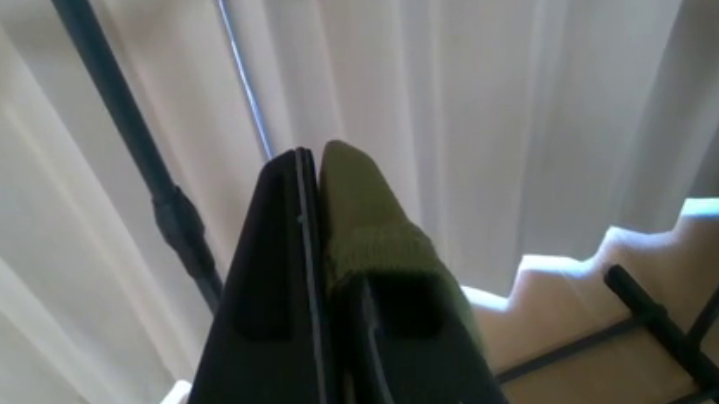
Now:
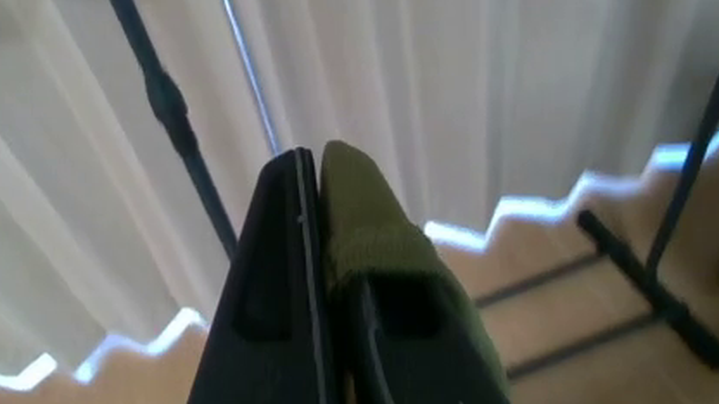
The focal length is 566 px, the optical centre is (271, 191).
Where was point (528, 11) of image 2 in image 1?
[572, 66]
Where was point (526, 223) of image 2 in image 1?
[552, 280]
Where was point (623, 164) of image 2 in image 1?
[657, 215]
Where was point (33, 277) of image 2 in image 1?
[9, 357]
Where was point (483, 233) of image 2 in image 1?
[508, 292]
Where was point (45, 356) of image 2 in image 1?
out of view
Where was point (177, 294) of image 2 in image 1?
[171, 366]
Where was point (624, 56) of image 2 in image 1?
[670, 110]
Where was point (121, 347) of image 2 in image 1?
out of view
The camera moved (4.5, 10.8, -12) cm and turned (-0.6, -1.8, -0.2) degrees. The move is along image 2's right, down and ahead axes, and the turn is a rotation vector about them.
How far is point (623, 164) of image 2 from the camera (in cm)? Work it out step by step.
Same point in image 1: (657, 215)
Lens distortion: small
Corrected for the turn = (657, 215) rotated by (0.6, 1.8, 0.2) degrees = (683, 211)
Disparity in x = 683 - 623 = 60 px
Pixels from centre = 683 - 271 = 412 px
Depth = (focal length · move right - pixels from centre · move ahead) / disparity = (566 · 4.5 - 412 · (-12)) / 60 = (2547 - (-4944)) / 60 = 7491 / 60 = 124.8 cm
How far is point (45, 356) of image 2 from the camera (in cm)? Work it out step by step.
Same point in image 1: out of view, so can't triangulate
Depth ≈ 124.0 cm
